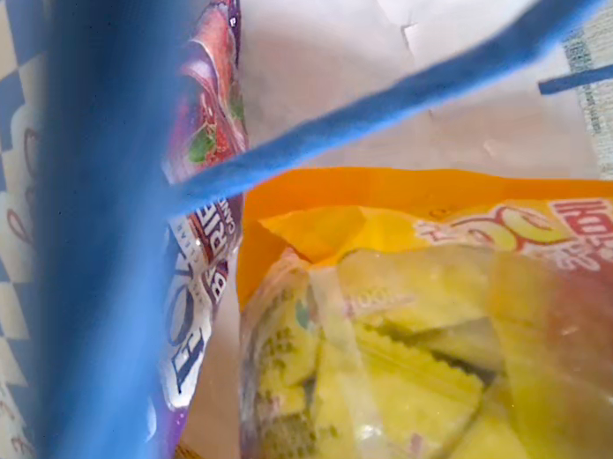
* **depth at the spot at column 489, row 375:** 13.8 cm.
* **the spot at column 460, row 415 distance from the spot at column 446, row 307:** 2.4 cm.
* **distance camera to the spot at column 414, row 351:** 14.0 cm.
